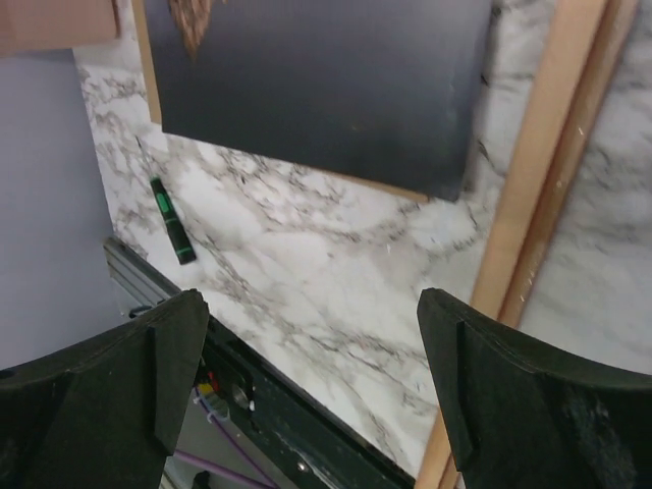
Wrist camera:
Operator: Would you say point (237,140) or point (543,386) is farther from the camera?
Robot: point (237,140)
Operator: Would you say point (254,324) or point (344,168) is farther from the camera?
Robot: point (254,324)
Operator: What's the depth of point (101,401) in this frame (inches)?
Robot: approximately 3.2 in
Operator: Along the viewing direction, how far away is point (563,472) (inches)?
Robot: approximately 2.5 in
